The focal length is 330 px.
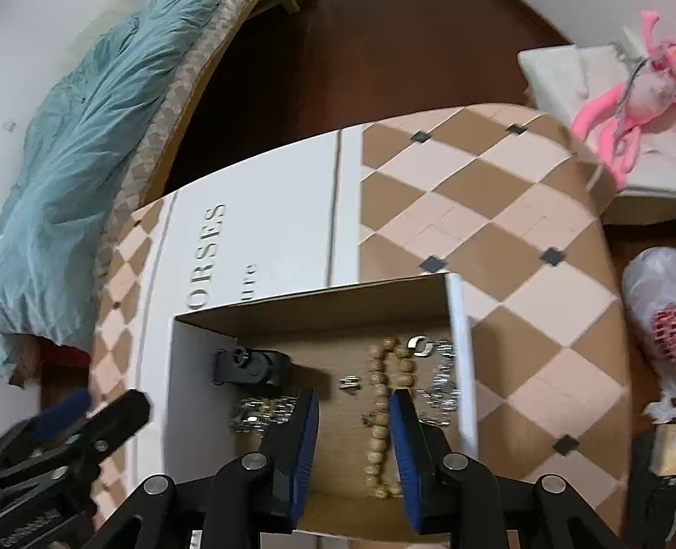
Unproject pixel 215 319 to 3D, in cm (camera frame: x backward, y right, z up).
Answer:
(-20.2, -8.0, -2.8)

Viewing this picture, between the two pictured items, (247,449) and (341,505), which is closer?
(341,505)

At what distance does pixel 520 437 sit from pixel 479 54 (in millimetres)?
1218

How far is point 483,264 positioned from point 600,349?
0.10 metres

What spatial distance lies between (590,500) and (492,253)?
17.8 cm

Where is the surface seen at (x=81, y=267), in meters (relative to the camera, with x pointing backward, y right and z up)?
(-0.394, -0.396, 0.026)

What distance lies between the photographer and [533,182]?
8.19 inches

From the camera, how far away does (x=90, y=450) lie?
9.1 centimetres

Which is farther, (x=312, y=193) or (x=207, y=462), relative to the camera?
(x=312, y=193)

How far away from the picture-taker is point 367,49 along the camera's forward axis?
111.2 cm

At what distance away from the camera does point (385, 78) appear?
3.251 feet

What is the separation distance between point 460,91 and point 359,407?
0.99 m

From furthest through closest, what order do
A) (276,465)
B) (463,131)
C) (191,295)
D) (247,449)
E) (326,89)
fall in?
(326,89) > (191,295) > (463,131) > (247,449) > (276,465)

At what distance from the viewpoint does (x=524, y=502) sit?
0.06 metres

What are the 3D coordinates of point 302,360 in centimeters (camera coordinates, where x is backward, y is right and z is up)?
(-22.8, -2.6, -6.1)

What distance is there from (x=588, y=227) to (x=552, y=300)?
6.4 cm

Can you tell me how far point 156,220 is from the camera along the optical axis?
38.2 centimetres

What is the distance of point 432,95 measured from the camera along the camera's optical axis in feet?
2.90

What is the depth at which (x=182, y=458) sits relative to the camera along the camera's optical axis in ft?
0.57

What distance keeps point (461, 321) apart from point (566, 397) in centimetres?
10.3

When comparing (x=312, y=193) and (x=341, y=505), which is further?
(x=312, y=193)

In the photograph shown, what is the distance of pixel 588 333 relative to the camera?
158 millimetres

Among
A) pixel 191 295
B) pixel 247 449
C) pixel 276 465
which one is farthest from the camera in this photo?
pixel 191 295
